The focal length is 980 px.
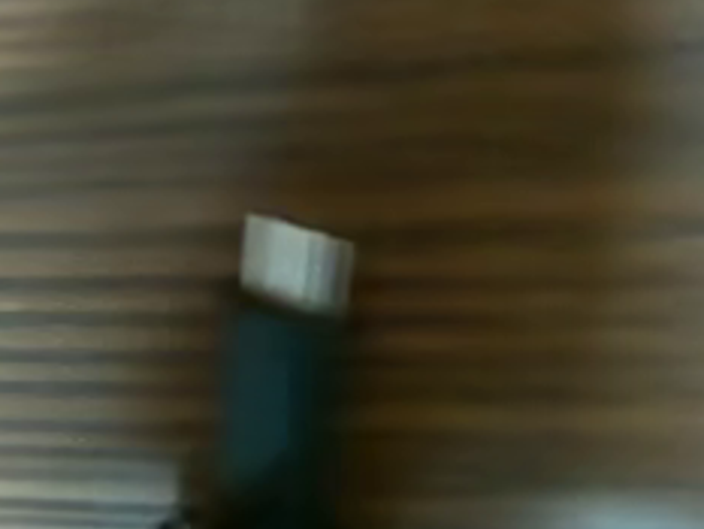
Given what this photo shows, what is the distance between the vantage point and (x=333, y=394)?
0.095 meters

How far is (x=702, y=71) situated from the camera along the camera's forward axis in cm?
8.3

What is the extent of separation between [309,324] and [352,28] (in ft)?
0.090

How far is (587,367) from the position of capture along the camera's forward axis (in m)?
0.092

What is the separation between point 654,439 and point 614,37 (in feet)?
0.123

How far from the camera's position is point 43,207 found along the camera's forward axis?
0.302 ft

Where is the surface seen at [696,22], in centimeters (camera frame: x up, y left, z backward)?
(2.0, -2.8, -8.2)

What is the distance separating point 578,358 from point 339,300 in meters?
0.022

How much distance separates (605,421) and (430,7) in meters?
0.041

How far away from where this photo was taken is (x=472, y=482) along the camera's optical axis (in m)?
0.097

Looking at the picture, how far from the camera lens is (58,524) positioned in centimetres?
10.4

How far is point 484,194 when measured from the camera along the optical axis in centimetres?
8.8

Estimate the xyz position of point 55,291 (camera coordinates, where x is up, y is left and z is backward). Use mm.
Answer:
(-3, 29, -95)

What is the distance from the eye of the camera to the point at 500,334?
92 millimetres

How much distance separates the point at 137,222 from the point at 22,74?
17mm

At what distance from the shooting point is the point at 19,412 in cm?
10.0

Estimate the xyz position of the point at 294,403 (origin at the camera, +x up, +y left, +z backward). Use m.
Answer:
(-0.013, 0.006, -0.093)

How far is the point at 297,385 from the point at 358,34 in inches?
1.29
